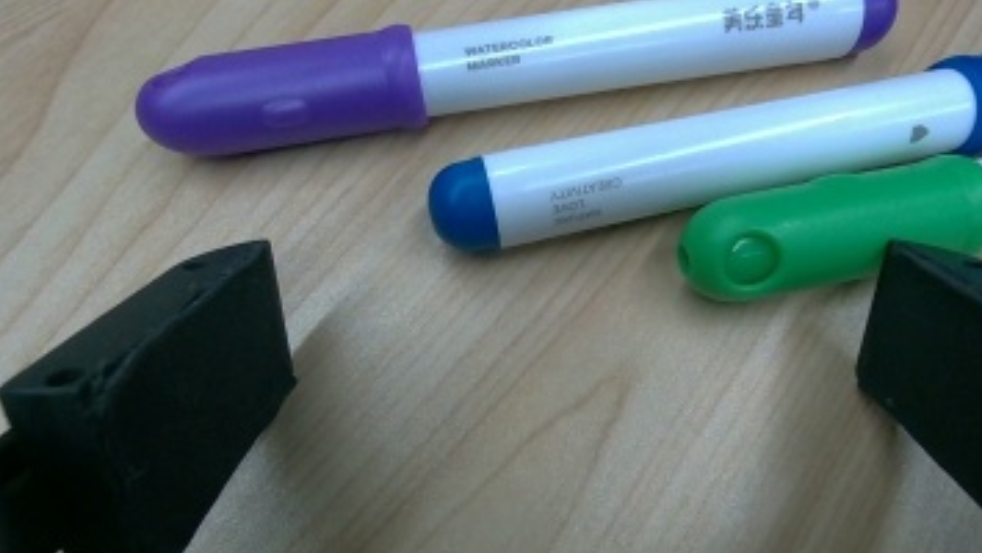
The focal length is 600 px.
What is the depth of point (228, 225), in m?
0.10
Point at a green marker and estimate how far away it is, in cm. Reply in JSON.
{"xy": [792, 239], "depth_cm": 8.8}
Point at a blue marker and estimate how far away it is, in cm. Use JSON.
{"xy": [518, 197], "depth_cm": 9.2}
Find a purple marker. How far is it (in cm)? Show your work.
Location: (363, 84)
Edge pixels: (140, 114), (893, 8)
Span in the image = sqrt((893 - 140)**2 + (114 - 8)**2) = 760 px
Actual span ~ 13.3 cm
Distance from the camera = focal length * actual span / span in the image = 600 * 13.3 / 760 = 10.5 cm
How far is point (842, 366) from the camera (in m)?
0.10
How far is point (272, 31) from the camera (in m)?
0.12
